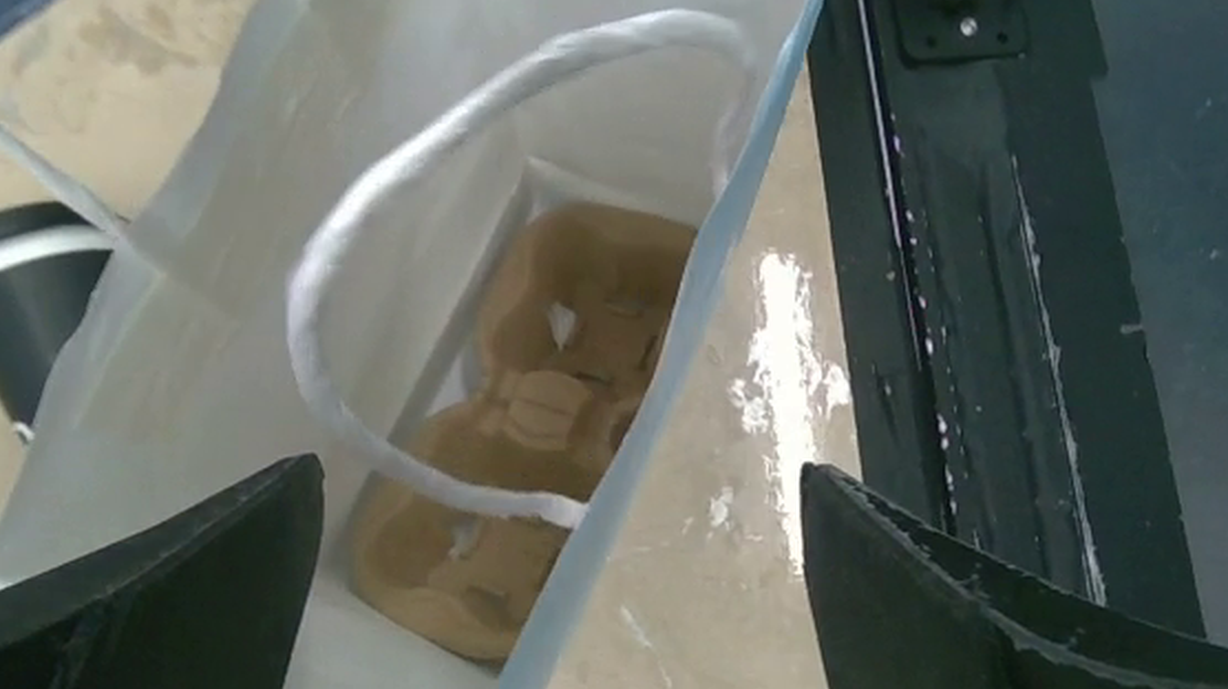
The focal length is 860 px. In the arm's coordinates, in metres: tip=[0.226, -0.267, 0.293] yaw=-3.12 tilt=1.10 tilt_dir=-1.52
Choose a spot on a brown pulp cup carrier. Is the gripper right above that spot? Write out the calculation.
Brown pulp cup carrier: pixel (575, 312)
Where the gripper would land: (615, 541)
Offset right in the picture ≈ -0.020 m
Offset up in the picture ≈ 0.113 m
Picture right, in the arm's axes = (cos(yaw), sin(yaw)) = (cos(-3.12), sin(-3.12)) = (-1.000, -0.022)
Picture up, in the arm's axes = (-sin(yaw), cos(yaw)) = (0.022, -1.000)
Move = offset right × picture right + offset up × picture up = -0.020 × (-1.000, -0.022) + 0.113 × (0.022, -1.000) = (0.022, -0.113) m
New position = tip + move = (0.226, -0.267) + (0.022, -0.113) = (0.248, -0.380) m
Length of the move = √(0.022² + (-0.113)²) = 0.115 m
Lined up (within 0.02 m)? 0.115 ≥ 0.02, so no
